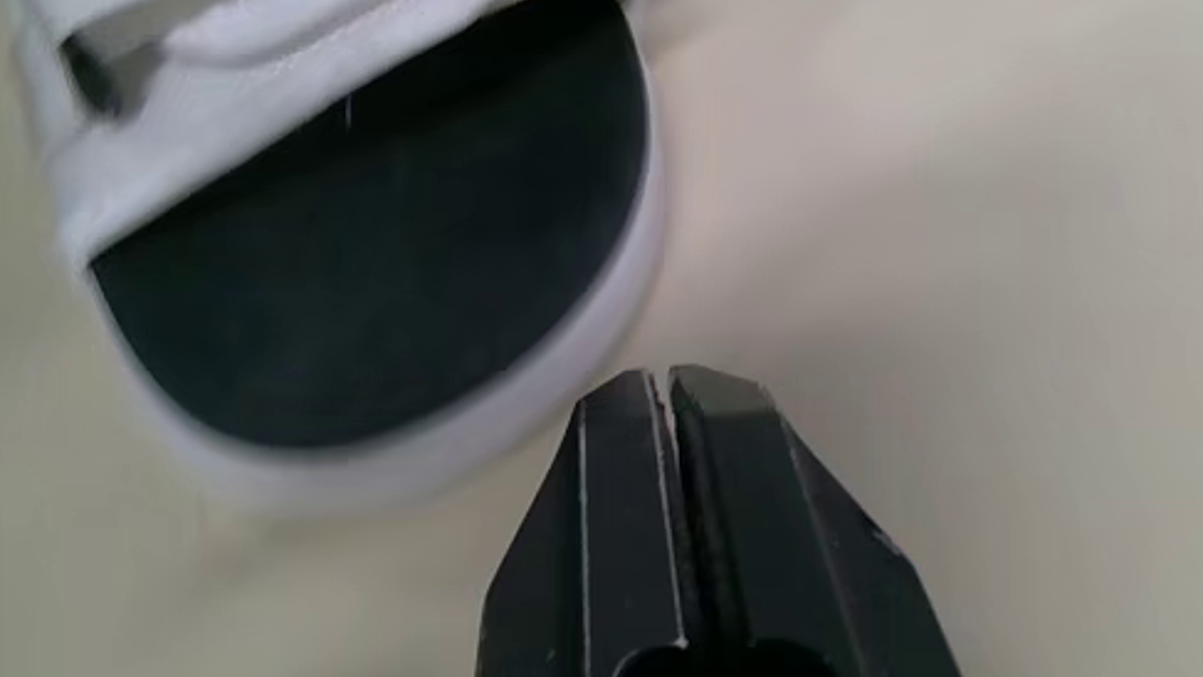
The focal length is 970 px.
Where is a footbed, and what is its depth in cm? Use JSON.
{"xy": [384, 258], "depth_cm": 13.6}
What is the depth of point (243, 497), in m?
0.13
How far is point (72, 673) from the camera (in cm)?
12.3
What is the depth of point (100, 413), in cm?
14.3
